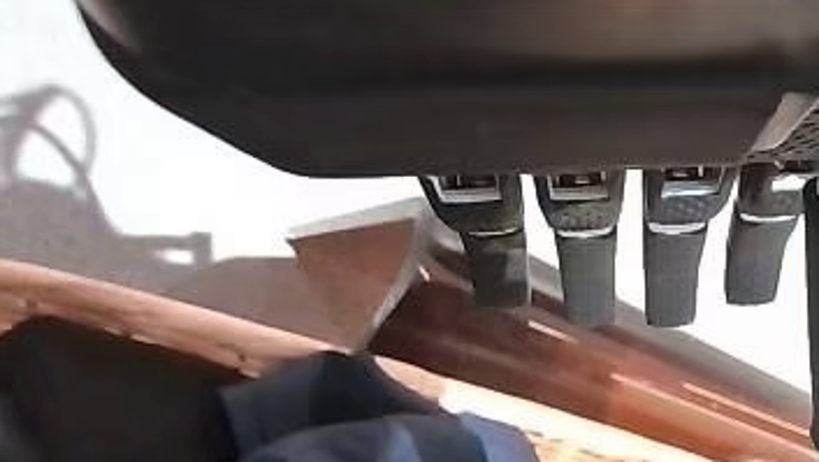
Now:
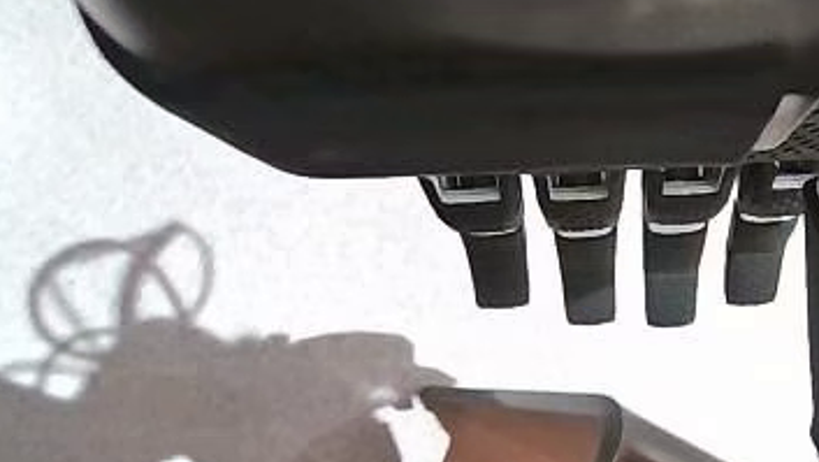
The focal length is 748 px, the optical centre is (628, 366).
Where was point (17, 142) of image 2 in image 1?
out of view
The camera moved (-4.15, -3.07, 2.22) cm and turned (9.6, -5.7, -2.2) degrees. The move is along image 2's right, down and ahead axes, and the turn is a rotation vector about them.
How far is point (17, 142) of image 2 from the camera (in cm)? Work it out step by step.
Match in image 1: out of view, so can't triangulate
Depth by eye ≈ 49.8 cm
